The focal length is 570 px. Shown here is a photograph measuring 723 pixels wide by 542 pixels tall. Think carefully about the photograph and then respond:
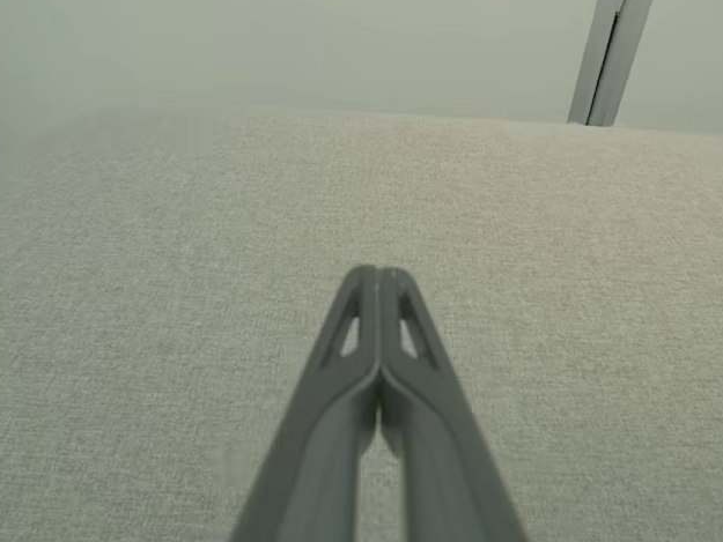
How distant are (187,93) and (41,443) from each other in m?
0.76

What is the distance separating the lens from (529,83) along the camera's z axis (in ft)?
2.81

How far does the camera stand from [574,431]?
0.769ft

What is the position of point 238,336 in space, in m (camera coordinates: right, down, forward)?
(-0.057, 0.031, 0.267)

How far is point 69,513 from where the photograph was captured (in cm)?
20.4

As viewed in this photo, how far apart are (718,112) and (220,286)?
885 millimetres

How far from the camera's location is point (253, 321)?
0.900 ft

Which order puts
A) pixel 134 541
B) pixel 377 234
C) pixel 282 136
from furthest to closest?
1. pixel 282 136
2. pixel 377 234
3. pixel 134 541

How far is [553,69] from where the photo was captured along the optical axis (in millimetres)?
843

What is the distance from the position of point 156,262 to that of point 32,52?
0.74m

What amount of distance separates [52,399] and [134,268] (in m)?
0.09

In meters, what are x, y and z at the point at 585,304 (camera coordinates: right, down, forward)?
(0.115, 0.017, 0.291)

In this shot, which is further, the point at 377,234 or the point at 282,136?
the point at 282,136

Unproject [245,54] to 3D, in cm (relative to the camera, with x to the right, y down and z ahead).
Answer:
(-17.4, -32.8, 84.7)

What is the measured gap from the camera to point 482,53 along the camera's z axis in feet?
2.73

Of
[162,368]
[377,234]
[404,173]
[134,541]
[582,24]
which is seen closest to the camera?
[134,541]

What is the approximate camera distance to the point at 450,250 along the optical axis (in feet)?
1.06

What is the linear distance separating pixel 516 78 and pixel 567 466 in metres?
0.74

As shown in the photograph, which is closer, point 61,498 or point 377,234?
point 61,498

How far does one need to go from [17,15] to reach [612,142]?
0.84m

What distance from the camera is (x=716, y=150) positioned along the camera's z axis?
1.565ft

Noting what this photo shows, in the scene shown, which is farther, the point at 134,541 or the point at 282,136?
the point at 282,136

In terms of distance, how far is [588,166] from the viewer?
425 millimetres
